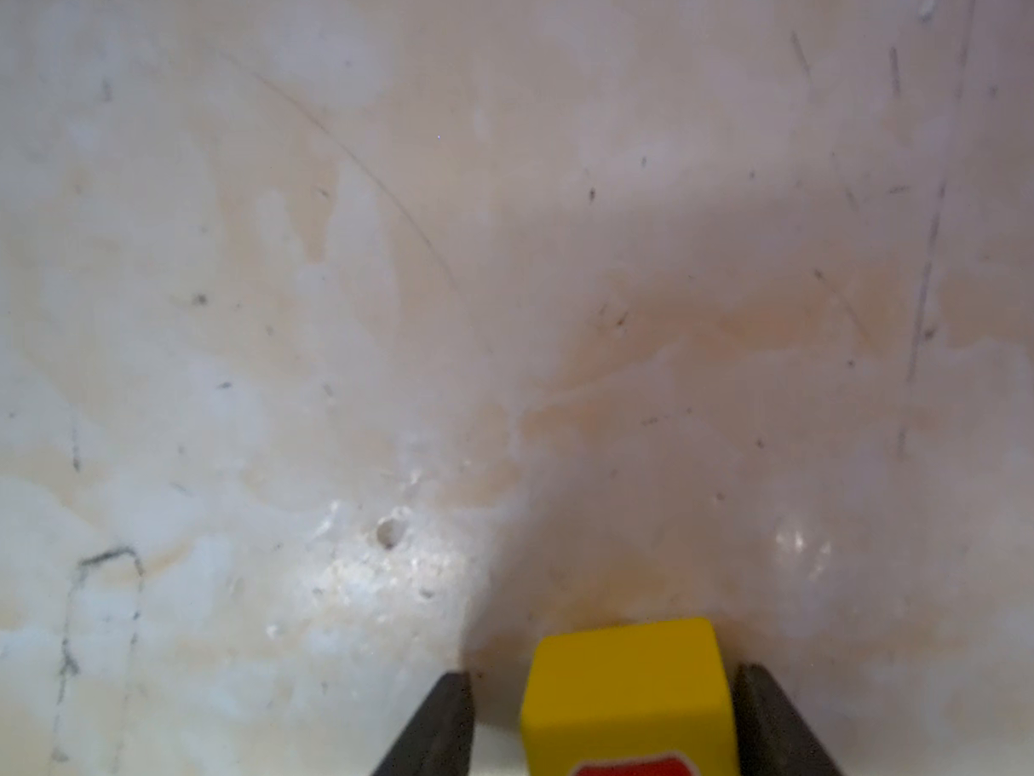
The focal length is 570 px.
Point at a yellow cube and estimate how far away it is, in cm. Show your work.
Position in the image: (625, 706)
Opposite edges: (528, 769), (736, 746)
Span in the image = √((736 - 528)² + (769 - 746)²) = 209 px
Actual span ≈ 2.9 cm
Depth = focal length × actual span / span in the image = 570 × 2.9 / 209 = 7.9 cm
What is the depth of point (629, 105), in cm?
7.9
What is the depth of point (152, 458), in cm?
9.3
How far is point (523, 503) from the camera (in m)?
0.092
